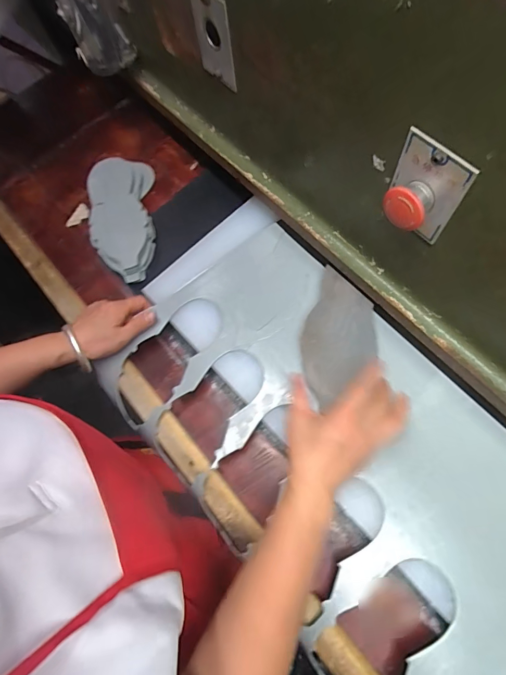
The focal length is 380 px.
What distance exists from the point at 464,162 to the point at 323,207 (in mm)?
200

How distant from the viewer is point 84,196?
2.072 feet

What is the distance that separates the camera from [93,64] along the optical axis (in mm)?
530

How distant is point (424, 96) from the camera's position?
0.866ft

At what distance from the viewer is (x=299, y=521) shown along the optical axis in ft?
1.178

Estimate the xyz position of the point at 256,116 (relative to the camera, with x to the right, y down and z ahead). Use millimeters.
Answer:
(4, -267, 460)

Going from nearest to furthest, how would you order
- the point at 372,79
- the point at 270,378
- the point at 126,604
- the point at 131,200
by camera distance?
the point at 126,604 → the point at 372,79 → the point at 270,378 → the point at 131,200

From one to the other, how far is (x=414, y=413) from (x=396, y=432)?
6.1 cm

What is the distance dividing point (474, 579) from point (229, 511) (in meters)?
0.261

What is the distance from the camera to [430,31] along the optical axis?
231 mm

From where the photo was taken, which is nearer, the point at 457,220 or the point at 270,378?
the point at 457,220

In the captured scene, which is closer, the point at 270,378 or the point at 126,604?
the point at 126,604

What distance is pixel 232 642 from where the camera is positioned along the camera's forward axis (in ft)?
1.026

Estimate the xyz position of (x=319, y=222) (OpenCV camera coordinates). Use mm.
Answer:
(84, -144, 476)

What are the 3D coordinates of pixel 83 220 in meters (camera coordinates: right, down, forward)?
(-0.271, -0.188, 0.609)

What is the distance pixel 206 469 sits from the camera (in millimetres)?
454

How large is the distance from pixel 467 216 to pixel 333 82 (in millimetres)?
154

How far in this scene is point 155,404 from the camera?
0.483m

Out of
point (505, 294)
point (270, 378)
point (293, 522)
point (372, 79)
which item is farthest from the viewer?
point (270, 378)

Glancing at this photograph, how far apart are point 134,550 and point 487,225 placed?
0.354 m

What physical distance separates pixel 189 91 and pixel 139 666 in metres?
0.621

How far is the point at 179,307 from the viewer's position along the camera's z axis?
0.521 meters

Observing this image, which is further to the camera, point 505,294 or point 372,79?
point 505,294
